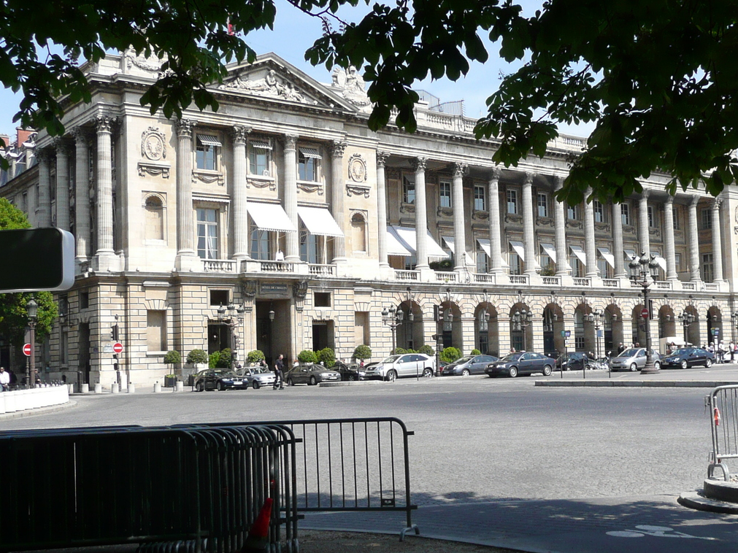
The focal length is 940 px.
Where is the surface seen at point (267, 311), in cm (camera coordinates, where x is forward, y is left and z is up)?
(6575, 695, -241)

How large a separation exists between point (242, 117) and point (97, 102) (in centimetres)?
928

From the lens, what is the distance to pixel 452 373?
62698mm

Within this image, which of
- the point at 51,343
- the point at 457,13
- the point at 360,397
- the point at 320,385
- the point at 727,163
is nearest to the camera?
the point at 457,13

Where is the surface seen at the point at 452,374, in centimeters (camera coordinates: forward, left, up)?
(6257, -562, -656)

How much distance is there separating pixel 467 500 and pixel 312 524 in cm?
212

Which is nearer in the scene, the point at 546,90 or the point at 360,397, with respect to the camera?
the point at 546,90

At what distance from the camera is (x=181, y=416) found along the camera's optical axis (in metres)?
27.9

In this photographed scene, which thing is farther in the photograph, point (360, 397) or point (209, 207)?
point (209, 207)

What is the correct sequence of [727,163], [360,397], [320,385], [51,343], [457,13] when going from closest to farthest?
[457,13] < [727,163] < [360,397] < [320,385] < [51,343]

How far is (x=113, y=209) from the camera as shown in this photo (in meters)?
60.9

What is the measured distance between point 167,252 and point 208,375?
10.6 meters

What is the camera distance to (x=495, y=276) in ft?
253

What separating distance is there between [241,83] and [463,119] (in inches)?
817

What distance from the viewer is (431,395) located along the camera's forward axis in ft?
119

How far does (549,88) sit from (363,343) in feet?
195

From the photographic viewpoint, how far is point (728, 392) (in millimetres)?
12182

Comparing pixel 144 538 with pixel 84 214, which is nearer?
pixel 144 538

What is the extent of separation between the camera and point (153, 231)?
201ft

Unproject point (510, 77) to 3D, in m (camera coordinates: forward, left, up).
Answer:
(9.88, -1.49, 2.09)

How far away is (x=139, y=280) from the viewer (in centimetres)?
5936

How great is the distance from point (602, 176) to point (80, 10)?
4.89 metres

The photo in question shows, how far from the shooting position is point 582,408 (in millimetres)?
25502
